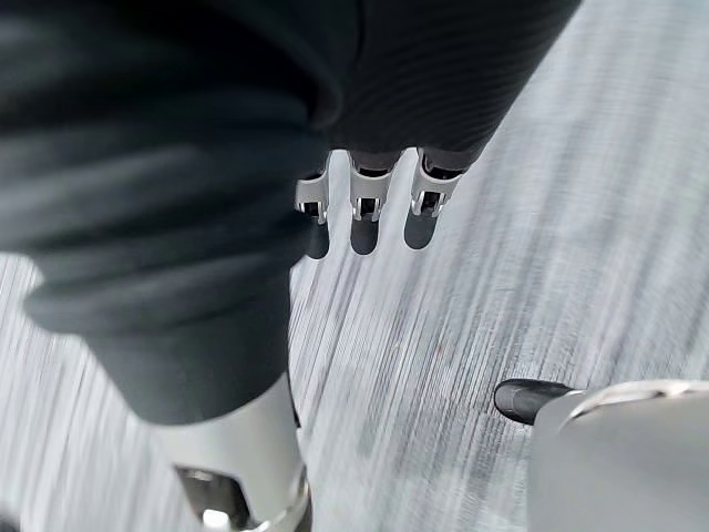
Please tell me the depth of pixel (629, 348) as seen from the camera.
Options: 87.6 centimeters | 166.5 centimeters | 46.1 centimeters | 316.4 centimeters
46.1 centimeters

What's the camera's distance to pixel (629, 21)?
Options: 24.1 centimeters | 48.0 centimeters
48.0 centimeters

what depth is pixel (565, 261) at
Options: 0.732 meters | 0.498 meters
0.498 meters

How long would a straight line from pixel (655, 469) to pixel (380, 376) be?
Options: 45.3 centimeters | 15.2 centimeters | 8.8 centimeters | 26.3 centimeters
45.3 centimeters

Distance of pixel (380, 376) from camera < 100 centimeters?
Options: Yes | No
Yes

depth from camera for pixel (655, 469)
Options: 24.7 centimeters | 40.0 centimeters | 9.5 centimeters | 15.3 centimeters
15.3 centimeters

